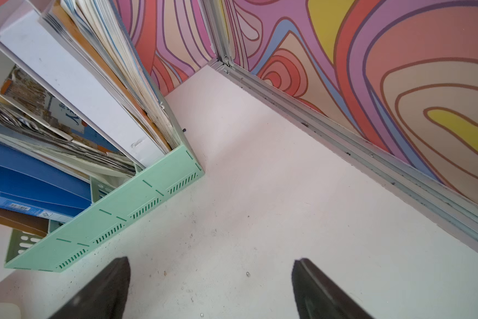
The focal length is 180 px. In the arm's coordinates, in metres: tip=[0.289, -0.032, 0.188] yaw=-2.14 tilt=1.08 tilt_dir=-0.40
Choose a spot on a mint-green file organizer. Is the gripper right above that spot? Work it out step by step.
Mint-green file organizer: at (52, 254)
Going straight down, the gripper lands at: (258, 286)
Offset right in the picture ≈ -0.329 m
Offset up in the picture ≈ 0.041 m
Picture right, in the arm's axes = (cos(yaw), sin(yaw)) = (cos(-2.14), sin(-2.14)) = (-0.539, -0.842)
Picture up, in the arm's axes = (-sin(yaw), cos(yaw)) = (0.842, -0.539)
Move = offset right · picture right + offset up · picture up = -0.329 · (-0.539, -0.842) + 0.041 · (0.842, -0.539) = (0.212, 0.255) m
Goal = tip + move = (0.289, -0.032) + (0.212, 0.255) = (0.501, 0.223) m
Distance to move = √(0.212² + 0.255²) = 0.332 m
Lined up (within 0.02 m)? 0.332 ≥ 0.02, so no
